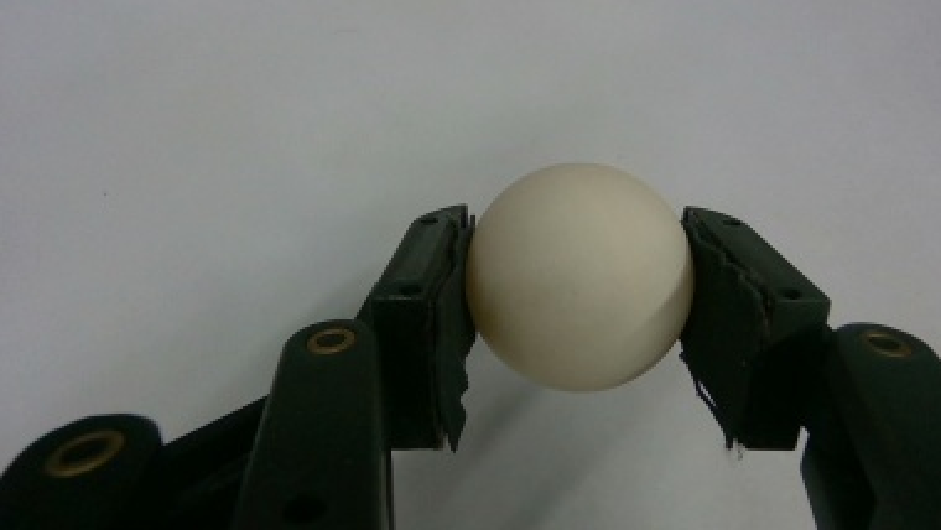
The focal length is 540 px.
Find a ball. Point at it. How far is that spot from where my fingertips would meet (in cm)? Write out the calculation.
Where the fingertips would meet: pixel (570, 269), depth ≈ 11.4 cm
Ball: pixel (578, 253), depth ≈ 7.3 cm
Ahead = object depth − fingertip depth = 7.3 − 11.4 = -4.1 cm
Right of the fingertips ≈ -0.2 cm
Down from the fingertips ≈ -0.5 cm
Total distance = √(ahead² + right² + down²) = √((-4.1)² + (-0.2)² + (-0.5)²) = 4.1 cm
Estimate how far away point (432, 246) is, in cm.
9.1
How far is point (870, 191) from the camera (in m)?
0.183
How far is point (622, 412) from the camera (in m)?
0.143
